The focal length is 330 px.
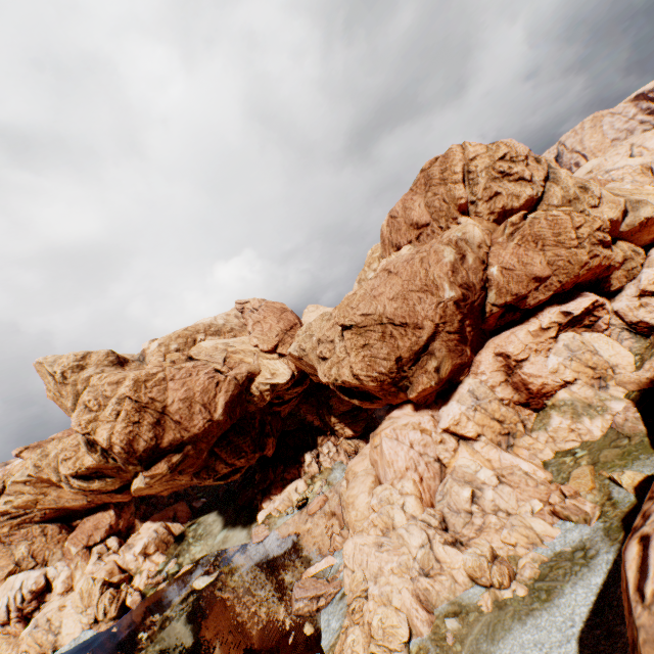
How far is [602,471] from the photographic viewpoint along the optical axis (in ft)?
87.4

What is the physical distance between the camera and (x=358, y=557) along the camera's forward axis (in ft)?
87.0

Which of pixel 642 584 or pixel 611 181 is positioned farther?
pixel 611 181

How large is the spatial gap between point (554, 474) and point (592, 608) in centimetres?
1443

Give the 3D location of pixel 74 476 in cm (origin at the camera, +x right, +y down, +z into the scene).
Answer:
(-4689, 2775, 6062)

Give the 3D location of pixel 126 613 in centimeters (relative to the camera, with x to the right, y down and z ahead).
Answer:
(-3395, 4846, 5528)

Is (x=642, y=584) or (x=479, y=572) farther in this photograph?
(x=479, y=572)

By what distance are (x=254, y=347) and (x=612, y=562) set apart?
53.7m

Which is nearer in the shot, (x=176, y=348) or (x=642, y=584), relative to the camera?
(x=642, y=584)

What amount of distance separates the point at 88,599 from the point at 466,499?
65.7 meters

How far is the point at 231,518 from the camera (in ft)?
222

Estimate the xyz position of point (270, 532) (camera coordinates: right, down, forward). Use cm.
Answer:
(-969, 3516, 5584)

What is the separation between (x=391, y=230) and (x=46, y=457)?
257 ft

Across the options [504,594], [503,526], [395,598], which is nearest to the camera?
[504,594]

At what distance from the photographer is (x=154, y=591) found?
191 feet

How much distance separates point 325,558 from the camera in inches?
1495

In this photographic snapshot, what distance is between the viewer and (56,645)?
55344 millimetres

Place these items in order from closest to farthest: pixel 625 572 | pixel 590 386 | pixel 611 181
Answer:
pixel 625 572 → pixel 590 386 → pixel 611 181

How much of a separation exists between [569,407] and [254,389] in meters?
43.4

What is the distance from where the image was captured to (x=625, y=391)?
33406 millimetres

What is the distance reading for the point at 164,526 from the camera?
6950cm

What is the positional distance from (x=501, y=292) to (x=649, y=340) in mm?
16079

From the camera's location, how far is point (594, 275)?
38938 mm
